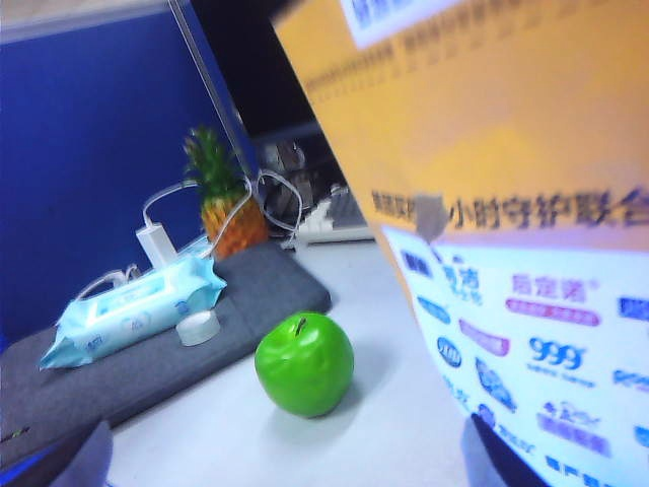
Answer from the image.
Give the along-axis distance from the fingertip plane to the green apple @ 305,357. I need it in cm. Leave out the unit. 19.5
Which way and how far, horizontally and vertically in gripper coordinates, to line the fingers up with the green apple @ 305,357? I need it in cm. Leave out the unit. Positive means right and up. (-1.4, -18.1)
